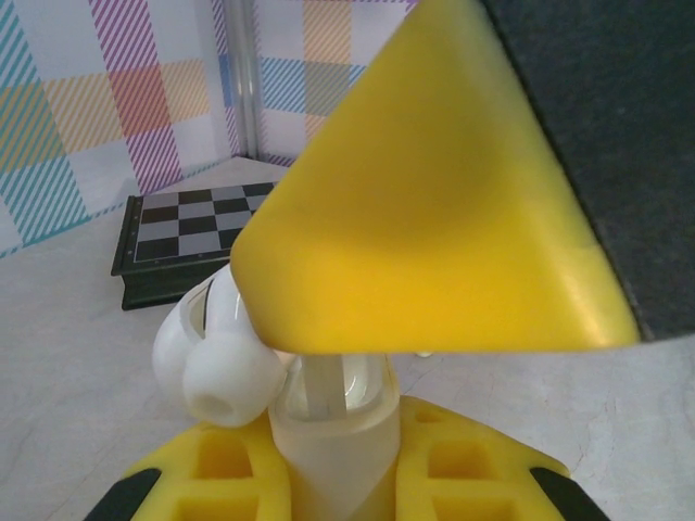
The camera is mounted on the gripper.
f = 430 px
camera depth of the spot at x=34, y=110: 499 millimeters.
farther from lens, the spot at x=121, y=272 or the spot at x=460, y=468: The spot at x=121, y=272.
deeper of the spot at x=21, y=389 and the spot at x=153, y=90: The spot at x=153, y=90.
distance camera to the spot at x=109, y=290: 429 millimeters.
the spot at x=660, y=411 depth estimate: 312 millimeters.
